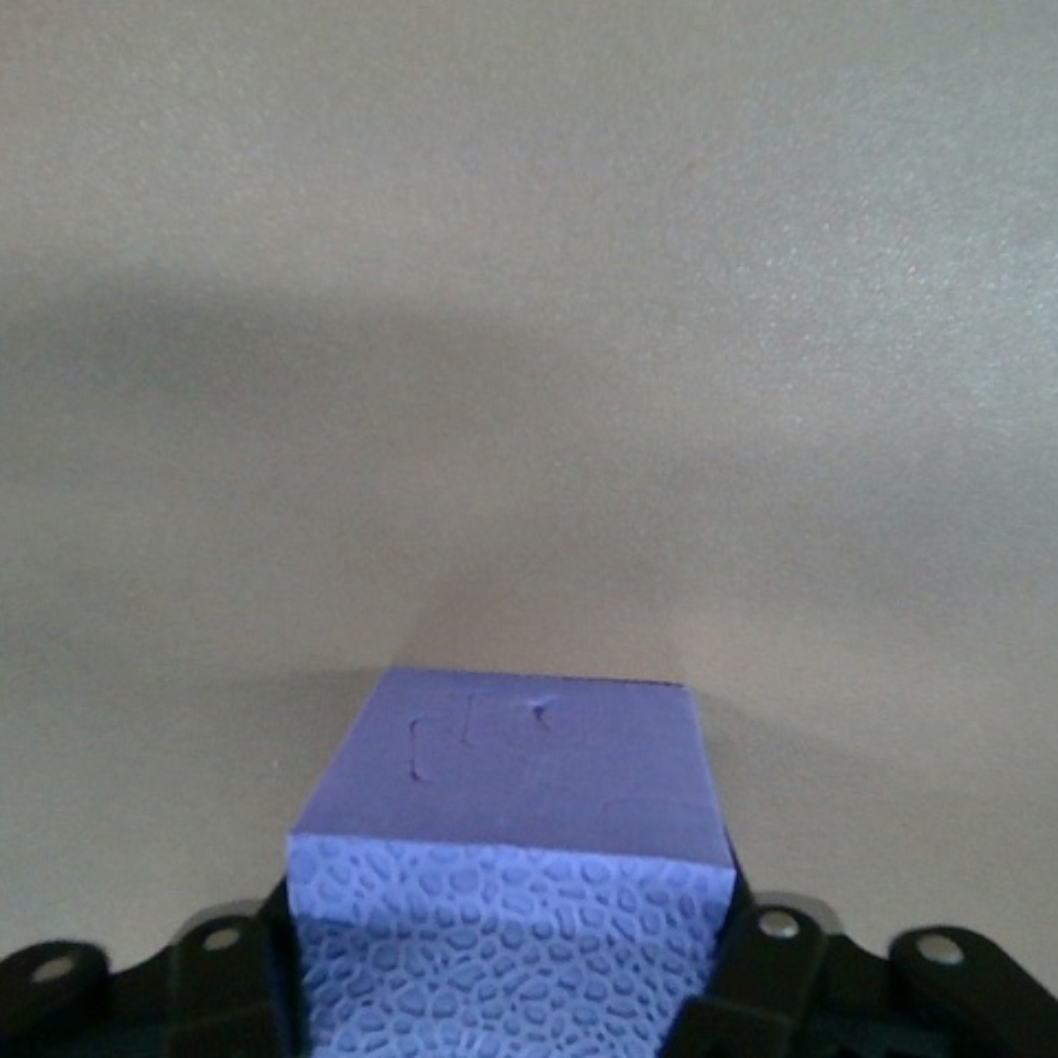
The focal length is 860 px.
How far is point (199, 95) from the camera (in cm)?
14.6
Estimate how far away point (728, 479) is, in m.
0.162
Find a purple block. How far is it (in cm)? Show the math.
Position in the image: (512, 869)
Opposite edges: (289, 864), (732, 864)
Size in the image = 732 - 289 = 443 px
Real size ≈ 6.1 cm
Depth = focal length × real size / size in the image = 860 × 6.1 / 443 = 11.8 cm
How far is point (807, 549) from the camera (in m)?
0.166
